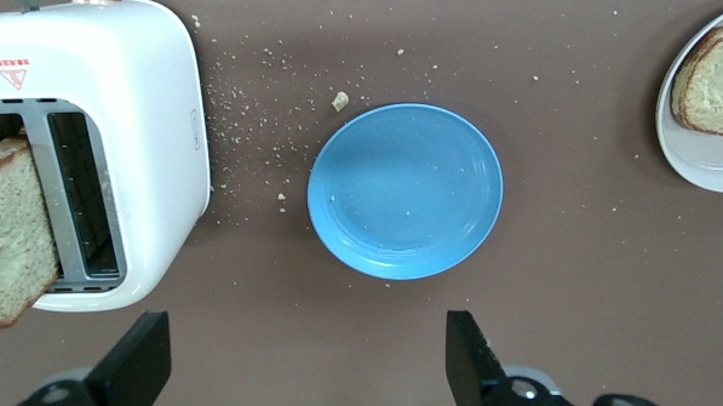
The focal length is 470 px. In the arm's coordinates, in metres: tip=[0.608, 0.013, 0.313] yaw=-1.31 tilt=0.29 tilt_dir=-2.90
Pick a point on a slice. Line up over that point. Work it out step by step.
Slice: at (3, 264)
Going straight down, the gripper lands at: (329, 88)
Offset right in the image ~ -0.204 m
Offset up in the image ~ -0.056 m
Image right, in the arm's axes = (cos(yaw), sin(yaw)) = (cos(-1.31), sin(-1.31)) = (0.258, -0.966)
Image up, in the arm's axes = (-sin(yaw), cos(yaw)) = (0.966, 0.258)
Move = offset right * image right + offset up * image up = -0.204 * (0.258, -0.966) + (-0.056) * (0.966, 0.258) = (-0.107, 0.183) m
Goal = tip + move = (0.608, 0.013) + (-0.107, 0.183) = (0.501, 0.196) m
Length of the move = sqrt((-0.107)**2 + 0.183**2) = 0.212 m
Lined up before the move (within 0.02 m)? 0.212 >= 0.02, so no
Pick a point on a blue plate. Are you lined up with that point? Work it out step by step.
Blue plate: at (406, 181)
Going straight down, the gripper lands at: (329, 88)
Offset right in the image ~ 0.076 m
Offset up in the image ~ -0.098 m
Image right, in the arm's axes = (cos(yaw), sin(yaw)) = (cos(-1.31), sin(-1.31)) = (0.258, -0.966)
Image up, in the arm's axes = (-sin(yaw), cos(yaw)) = (0.966, 0.258)
Move = offset right * image right + offset up * image up = 0.076 * (0.258, -0.966) + (-0.098) * (0.966, 0.258) = (-0.075, -0.099) m
Goal = tip + move = (0.608, 0.013) + (-0.075, -0.099) = (0.533, -0.086) m
Length of the move = sqrt((-0.075)**2 + (-0.099)**2) = 0.124 m
Lined up (within 0.02 m)? 0.124 >= 0.02, so no
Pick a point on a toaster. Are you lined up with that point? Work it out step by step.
Toaster: at (89, 74)
Going straight down, the gripper lands at: (329, 88)
Offset right in the image ~ -0.147 m
Offset up in the image ~ 0.055 m
Image right, in the arm's axes = (cos(yaw), sin(yaw)) = (cos(-1.31), sin(-1.31)) = (0.258, -0.966)
Image up, in the arm's axes = (-sin(yaw), cos(yaw)) = (0.966, 0.258)
Move = offset right * image right + offset up * image up = -0.147 * (0.258, -0.966) + 0.055 * (0.966, 0.258) = (0.015, 0.156) m
Goal = tip + move = (0.608, 0.013) + (0.015, 0.156) = (0.623, 0.169) m
Length of the move = sqrt(0.015**2 + 0.156**2) = 0.157 m
Lined up (within 0.02 m)? 0.157 >= 0.02, so no
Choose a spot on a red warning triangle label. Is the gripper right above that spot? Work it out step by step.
Red warning triangle label: at (13, 76)
Going straight down, the gripper lands at: (329, 88)
Offset right in the image ~ -0.192 m
Offset up in the image ~ 0.055 m
Image right, in the arm's axes = (cos(yaw), sin(yaw)) = (cos(-1.31), sin(-1.31)) = (0.258, -0.966)
Image up, in the arm's axes = (-sin(yaw), cos(yaw)) = (0.966, 0.258)
Move = offset right * image right + offset up * image up = -0.192 * (0.258, -0.966) + 0.055 * (0.966, 0.258) = (0.004, 0.200) m
Goal = tip + move = (0.608, 0.013) + (0.004, 0.200) = (0.612, 0.213) m
Length of the move = sqrt(0.004**2 + 0.200**2) = 0.200 m
Lined up (within 0.02 m)? 0.200 >= 0.02, so no
